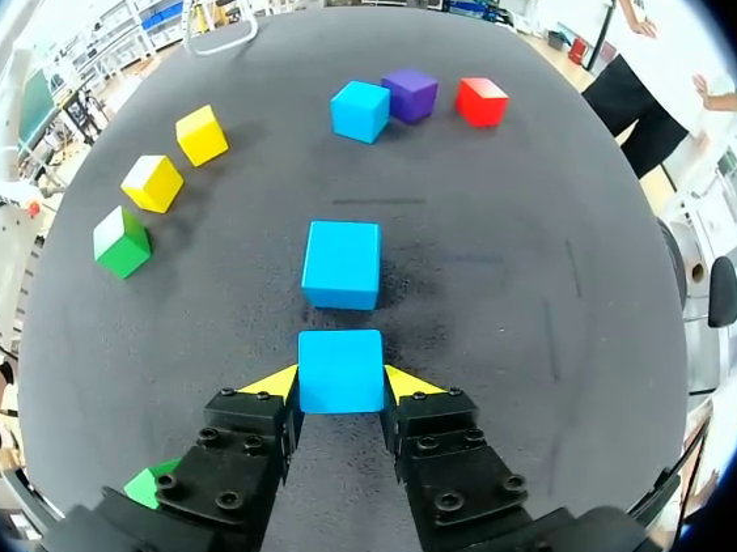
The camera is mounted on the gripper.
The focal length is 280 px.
In the actual world, the spot at pixel (568, 225) is how far from the blue cube near (341, 361)?
0.174 metres
In the actual world, the spot at pixel (272, 117) is how far from the spot at pixel (368, 445)?
0.230 metres
In the actual world, the spot at pixel (358, 120) is how far from the spot at pixel (450, 110)?
0.090 metres
In the actual world, the spot at pixel (270, 394) is how far from the spot at pixel (377, 272)?
0.059 metres
